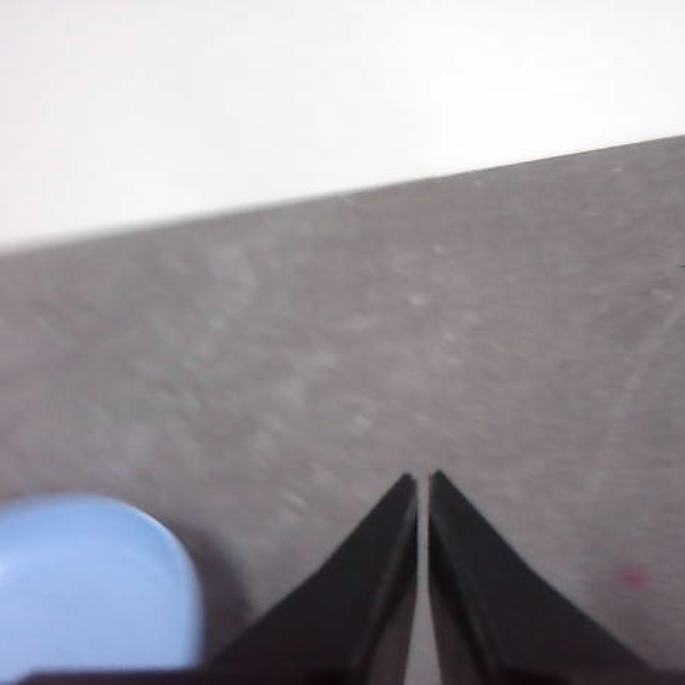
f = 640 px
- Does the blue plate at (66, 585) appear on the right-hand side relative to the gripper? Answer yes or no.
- No.
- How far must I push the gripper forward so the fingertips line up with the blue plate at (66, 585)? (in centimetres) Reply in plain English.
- The along-axis distance from the fingertips to the blue plate at (66, 585) works out to 13.2 cm.
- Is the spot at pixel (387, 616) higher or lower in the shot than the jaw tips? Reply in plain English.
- The spot at pixel (387, 616) is lower in the shot.
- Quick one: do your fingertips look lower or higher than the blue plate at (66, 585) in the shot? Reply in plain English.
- In the shot, the fingertips appear higher than the blue plate at (66, 585).
